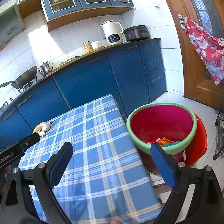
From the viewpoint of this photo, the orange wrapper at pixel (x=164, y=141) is 17 in away.
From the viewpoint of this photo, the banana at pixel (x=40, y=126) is 20 in away.
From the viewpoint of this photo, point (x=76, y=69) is 29 in away.
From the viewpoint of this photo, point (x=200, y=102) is 38 in away.
